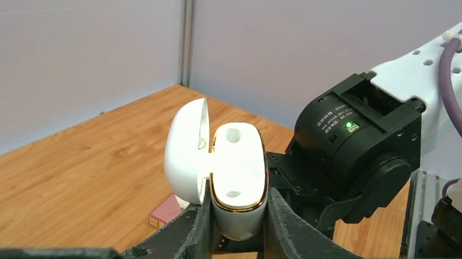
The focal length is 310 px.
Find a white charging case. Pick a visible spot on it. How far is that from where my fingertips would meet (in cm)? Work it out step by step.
Where the fingertips would meet: pixel (240, 193), depth ≈ 14.9 cm
White charging case: pixel (232, 165), depth ≈ 12.3 cm
Forward = object depth − fingertip depth = 12.3 − 14.9 = -2.6 cm
Right of the fingertips ≈ -0.3 cm
Down from the fingertips ≈ -1.4 cm
Straight-line distance = √(forward² + right² + down²) = √((-2.6)² + (-0.3)² + (-1.4)²) = 3.0 cm
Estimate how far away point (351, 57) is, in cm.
73.4
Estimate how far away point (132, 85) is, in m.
0.817
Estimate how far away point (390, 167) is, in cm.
19.0
